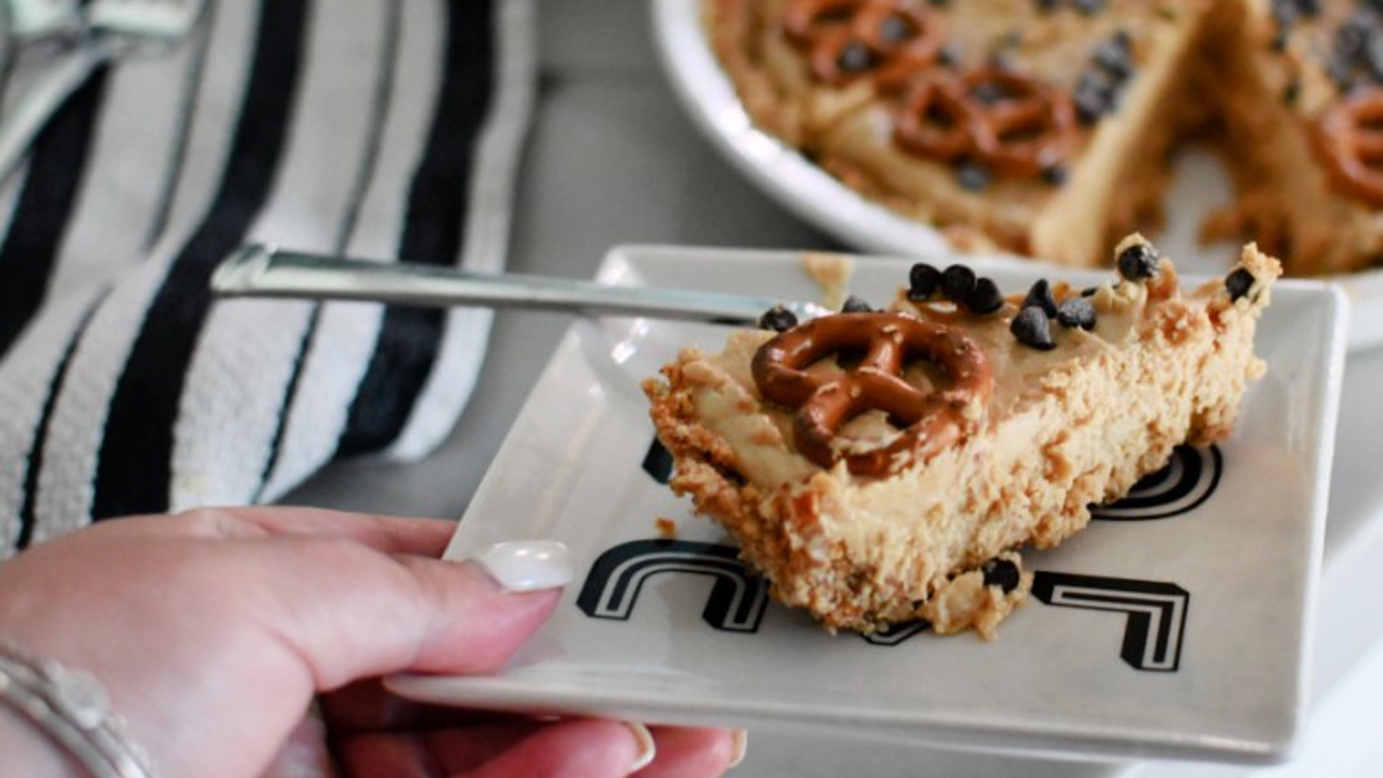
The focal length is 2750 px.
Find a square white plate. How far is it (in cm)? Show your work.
Pixel: (1055, 667)
Opposite edges: (458, 543), (1312, 586)
Apparent size = sqrt((1312 - 458)^2 + (586 - 543)^2) = 855 px
Physical size ≈ 14.1 cm
Distance from the camera = focal length * physical size / apparent size = 2750 * 14.1 / 855 = 45.4 cm
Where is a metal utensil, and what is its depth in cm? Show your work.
Pixel: (471, 288)
Opposite edges: (218, 272), (825, 311)
Apparent size = sqrt((825 - 218)^2 + (311 - 272)^2) = 608 px
Physical size ≈ 11.6 cm
Distance from the camera = focal length * physical size / apparent size = 2750 * 11.6 / 608 = 52.5 cm
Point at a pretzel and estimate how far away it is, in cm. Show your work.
Pixel: (872, 385)
Opposite edges: (755, 381), (990, 389)
Apparent size = sqrt((990 - 755)^2 + (389 - 381)^2) = 235 px
Physical size ≈ 4.0 cm
Distance from the camera = focal length * physical size / apparent size = 2750 * 4.0 / 235 = 46.8 cm
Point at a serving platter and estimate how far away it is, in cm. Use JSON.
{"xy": [1198, 193], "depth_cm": 68.2}
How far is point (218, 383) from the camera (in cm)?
53.6
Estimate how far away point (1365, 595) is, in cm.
54.3
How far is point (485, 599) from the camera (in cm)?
44.2
